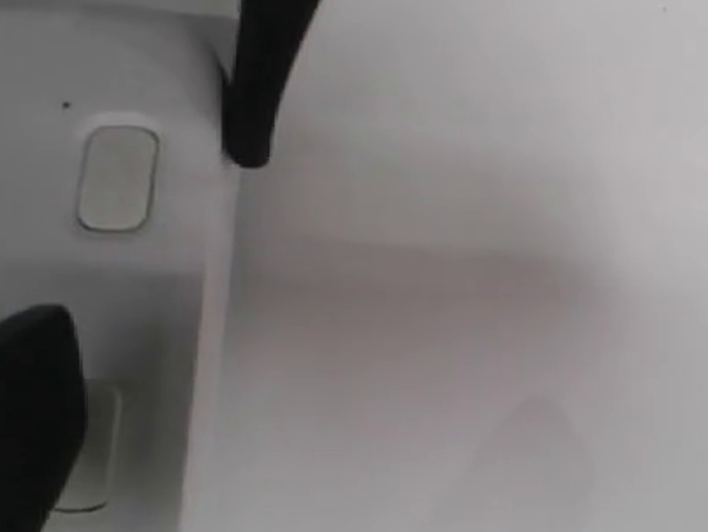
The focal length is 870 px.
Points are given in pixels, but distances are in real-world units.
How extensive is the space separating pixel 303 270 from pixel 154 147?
4.0 centimetres

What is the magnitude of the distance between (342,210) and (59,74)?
5.7cm

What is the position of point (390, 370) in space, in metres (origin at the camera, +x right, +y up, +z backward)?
(0.007, -0.020, -0.167)

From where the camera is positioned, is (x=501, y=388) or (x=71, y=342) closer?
(x=71, y=342)

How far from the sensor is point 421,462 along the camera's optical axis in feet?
0.539

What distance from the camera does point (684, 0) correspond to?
0.598ft

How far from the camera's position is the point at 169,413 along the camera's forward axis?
0.459 feet

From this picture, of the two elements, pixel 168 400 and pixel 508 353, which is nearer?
pixel 168 400

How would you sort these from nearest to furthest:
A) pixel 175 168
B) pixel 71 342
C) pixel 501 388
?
pixel 71 342 < pixel 175 168 < pixel 501 388

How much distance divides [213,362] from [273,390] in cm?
1.4

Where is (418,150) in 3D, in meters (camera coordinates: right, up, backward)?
(0.013, 0.023, -0.175)

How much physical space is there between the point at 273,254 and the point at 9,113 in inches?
2.08

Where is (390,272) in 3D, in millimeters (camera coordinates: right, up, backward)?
(7, -1, -171)

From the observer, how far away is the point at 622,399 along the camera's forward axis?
167 mm

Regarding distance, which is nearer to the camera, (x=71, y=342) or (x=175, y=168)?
(x=71, y=342)

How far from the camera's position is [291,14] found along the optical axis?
12.7 centimetres

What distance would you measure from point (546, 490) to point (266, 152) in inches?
3.16

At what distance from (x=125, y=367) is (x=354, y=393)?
45 mm

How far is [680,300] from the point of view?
0.170 meters

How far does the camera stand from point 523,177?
0.175 metres

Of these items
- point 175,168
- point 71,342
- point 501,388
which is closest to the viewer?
point 71,342

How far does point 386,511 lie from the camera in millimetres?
163

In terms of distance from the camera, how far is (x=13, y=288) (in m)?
0.141
